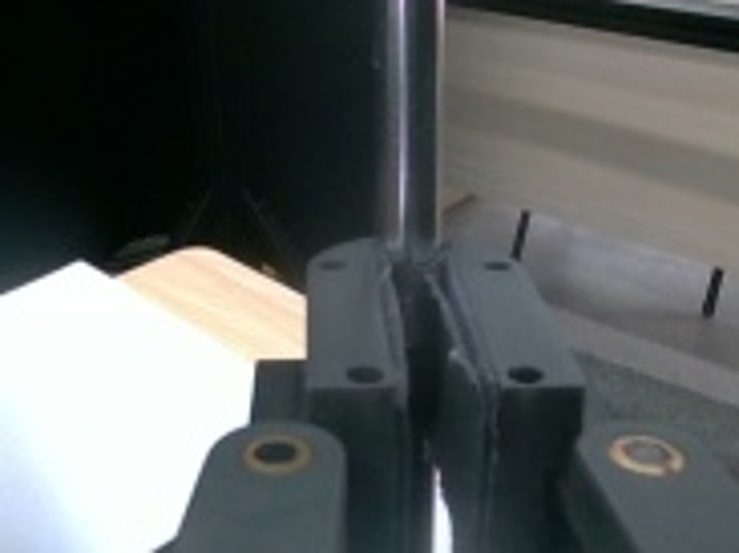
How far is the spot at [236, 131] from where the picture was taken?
159 centimeters.
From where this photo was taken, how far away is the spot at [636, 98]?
146 centimeters.
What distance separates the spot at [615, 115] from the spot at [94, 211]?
89 centimeters.
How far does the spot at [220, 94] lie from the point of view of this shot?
158 centimeters.
